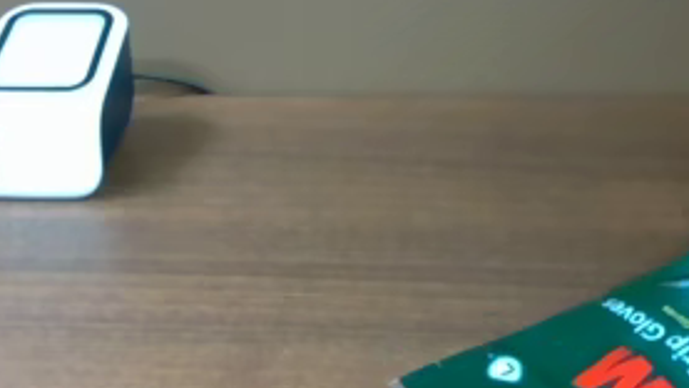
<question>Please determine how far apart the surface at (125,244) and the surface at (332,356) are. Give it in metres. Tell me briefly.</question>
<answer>roughly 0.148 m</answer>
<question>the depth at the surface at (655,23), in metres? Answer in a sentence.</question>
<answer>I'd say 0.603 m.</answer>
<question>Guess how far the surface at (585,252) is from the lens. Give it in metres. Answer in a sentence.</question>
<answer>That's 0.454 m.</answer>
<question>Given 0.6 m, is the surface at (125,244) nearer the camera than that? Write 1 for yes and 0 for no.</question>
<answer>1</answer>
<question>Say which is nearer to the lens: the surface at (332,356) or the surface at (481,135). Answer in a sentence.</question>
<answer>It looks like the surface at (332,356) is nearer.</answer>
